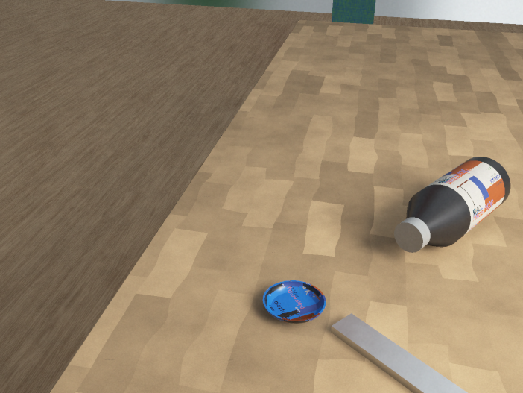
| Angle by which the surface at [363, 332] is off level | 0° |
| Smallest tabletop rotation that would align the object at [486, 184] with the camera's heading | 43° |
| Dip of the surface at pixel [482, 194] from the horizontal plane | 52° |
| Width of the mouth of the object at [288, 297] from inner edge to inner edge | 2.0 inches |
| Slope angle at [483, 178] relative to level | 30° |
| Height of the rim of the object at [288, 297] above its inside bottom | 0.3 inches |
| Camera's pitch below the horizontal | 29° |
